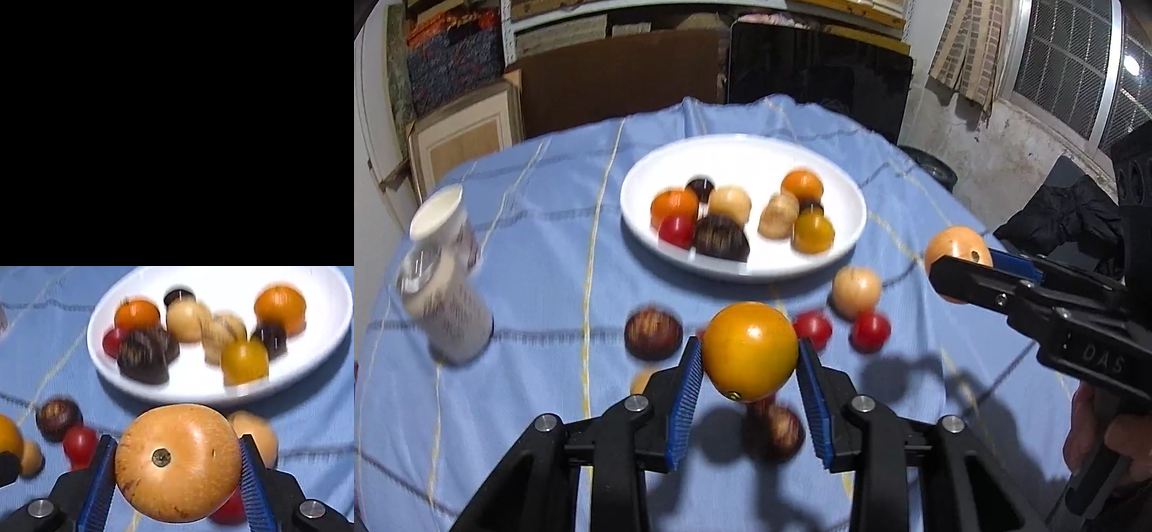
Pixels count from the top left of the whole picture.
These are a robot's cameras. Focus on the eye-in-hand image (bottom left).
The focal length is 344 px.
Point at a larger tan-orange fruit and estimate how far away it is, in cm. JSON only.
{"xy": [178, 462], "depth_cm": 9.6}
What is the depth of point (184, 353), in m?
0.322
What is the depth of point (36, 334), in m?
0.432
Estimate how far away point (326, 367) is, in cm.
27.4
